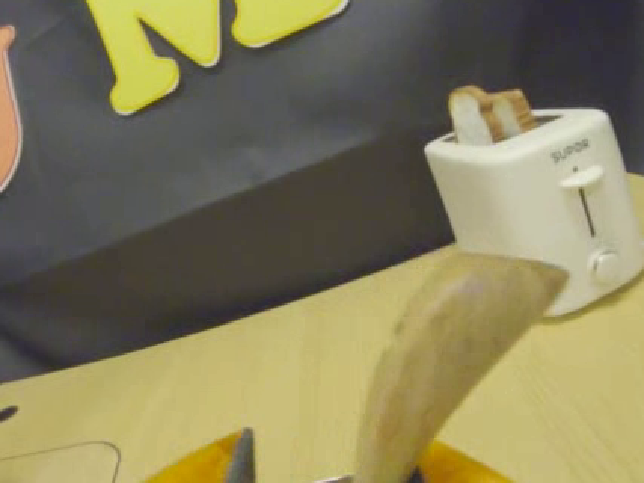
Comparing the spot at pixel (x=131, y=455) and the white toaster @ (x=540, y=193), the more distant object is the spot at pixel (x=131, y=455).
The spot at pixel (x=555, y=408) lies at roughly 29.9 cm from the camera.
Looking through the camera, the spot at pixel (x=537, y=414) is about 30.1 cm away.
The direct distance between the white toaster @ (x=540, y=193) and the spot at pixel (x=42, y=168) works out to 66.2 cm.
The camera sees the spot at pixel (x=181, y=313) at a depth of 70.2 cm.
Of the spot at pixel (x=614, y=399) and the spot at pixel (x=42, y=168), the shallower in depth is the spot at pixel (x=614, y=399).
